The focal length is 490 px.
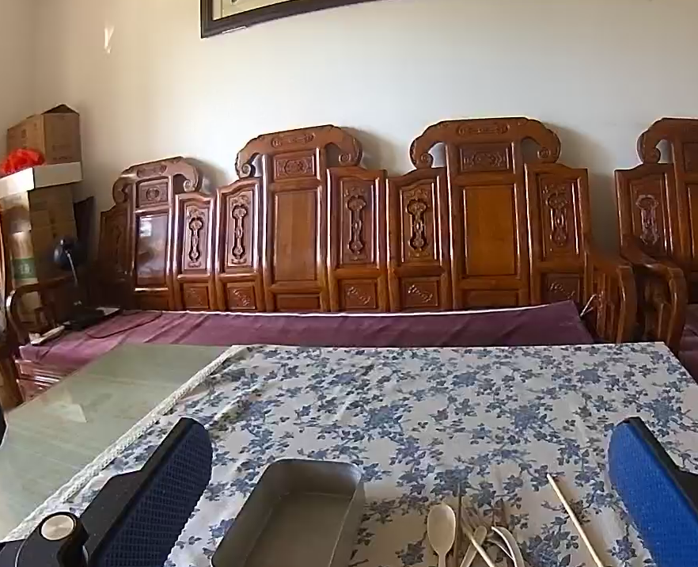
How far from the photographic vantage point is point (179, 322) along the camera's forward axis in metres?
1.800

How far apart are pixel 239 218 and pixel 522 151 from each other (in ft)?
3.612

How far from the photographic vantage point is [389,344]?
1380 mm

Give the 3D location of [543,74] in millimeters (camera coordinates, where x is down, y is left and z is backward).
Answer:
(-744, -664, -1505)

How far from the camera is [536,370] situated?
859mm

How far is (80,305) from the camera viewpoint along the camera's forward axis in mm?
1957

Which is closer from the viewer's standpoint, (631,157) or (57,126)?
(631,157)

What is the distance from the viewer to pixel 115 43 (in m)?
1.998

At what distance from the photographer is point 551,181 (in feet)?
4.998

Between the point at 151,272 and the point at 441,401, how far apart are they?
1.642 meters

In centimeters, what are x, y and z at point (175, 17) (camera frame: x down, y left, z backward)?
(-118.9, 81.9, -187.3)

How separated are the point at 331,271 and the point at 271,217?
1.069ft

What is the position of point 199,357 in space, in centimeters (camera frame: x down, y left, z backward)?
(17.3, 36.0, -111.7)

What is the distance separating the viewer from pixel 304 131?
1.785 metres

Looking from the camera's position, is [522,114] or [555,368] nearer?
[555,368]

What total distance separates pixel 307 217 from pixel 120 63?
1.285m

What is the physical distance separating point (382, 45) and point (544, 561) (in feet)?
5.603

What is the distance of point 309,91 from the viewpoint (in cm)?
178.0

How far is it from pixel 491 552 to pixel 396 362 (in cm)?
54.9

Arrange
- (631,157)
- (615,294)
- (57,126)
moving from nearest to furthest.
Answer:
1. (615,294)
2. (631,157)
3. (57,126)

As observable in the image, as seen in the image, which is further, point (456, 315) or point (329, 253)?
point (329, 253)

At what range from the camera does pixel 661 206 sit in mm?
1401

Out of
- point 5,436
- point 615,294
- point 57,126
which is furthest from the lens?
point 57,126
